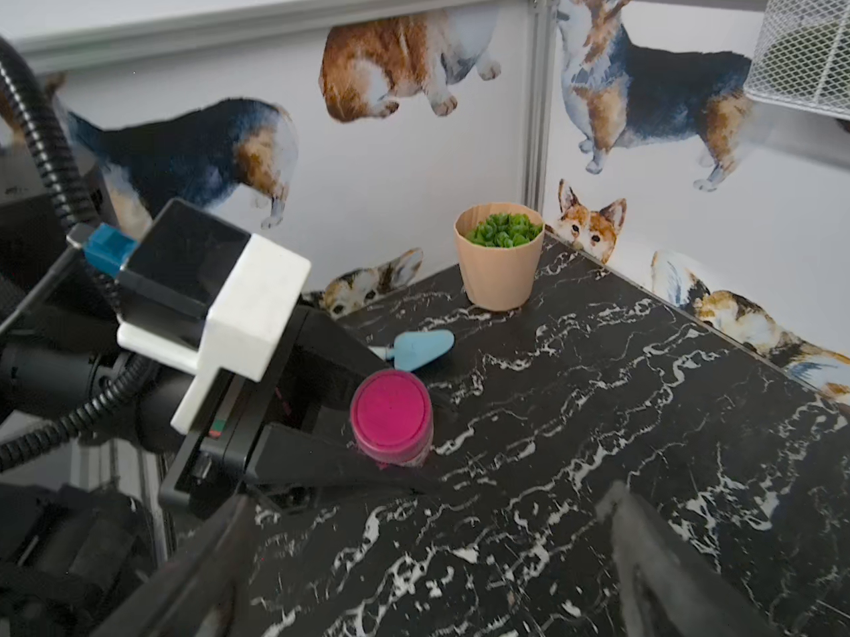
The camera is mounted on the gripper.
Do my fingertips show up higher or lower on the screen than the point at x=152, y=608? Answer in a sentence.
In the photo, the fingertips appear higher than the point at x=152, y=608.
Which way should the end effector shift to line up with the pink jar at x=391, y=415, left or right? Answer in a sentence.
From the hand's current position, the pink jar at x=391, y=415 is to the left.
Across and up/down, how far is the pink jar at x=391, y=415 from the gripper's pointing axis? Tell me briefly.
You'd move 18 millimetres left and 40 millimetres down.
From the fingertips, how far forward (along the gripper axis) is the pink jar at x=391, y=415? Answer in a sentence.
The approach-axis offset between the TCP and the pink jar at x=391, y=415 is 69 millimetres.
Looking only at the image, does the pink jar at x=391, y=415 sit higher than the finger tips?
Yes.
